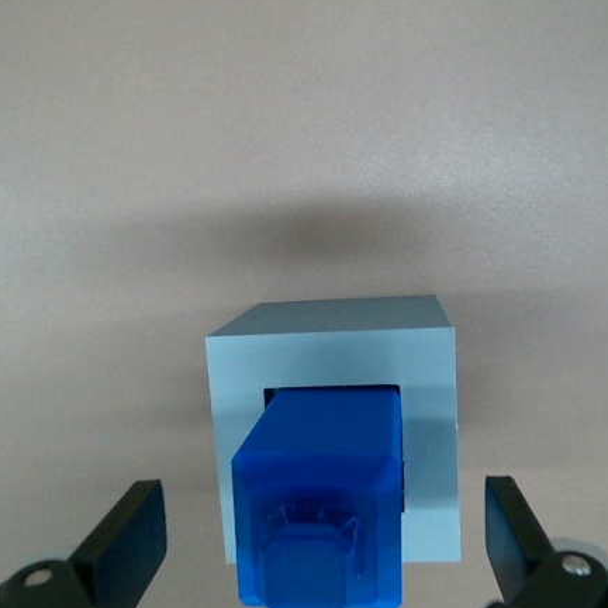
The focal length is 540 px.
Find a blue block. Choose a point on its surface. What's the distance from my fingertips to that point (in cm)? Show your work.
Where the fingertips would meet: pixel (329, 474), depth ≈ 15.5 cm
Blue block: pixel (318, 463), depth ≈ 14.5 cm
Ahead = object depth - fingertip depth = 14.5 - 15.5 = -1.0 cm
Right of the fingertips ≈ -0.2 cm
Down from the fingertips ≈ -0.6 cm
Total distance = √(ahead² + right² + down²) = √((-1.0)² + (-0.2)² + (-0.6)²) = 1.2 cm
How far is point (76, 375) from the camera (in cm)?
28.5
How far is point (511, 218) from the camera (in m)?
0.264
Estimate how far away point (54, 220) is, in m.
0.276
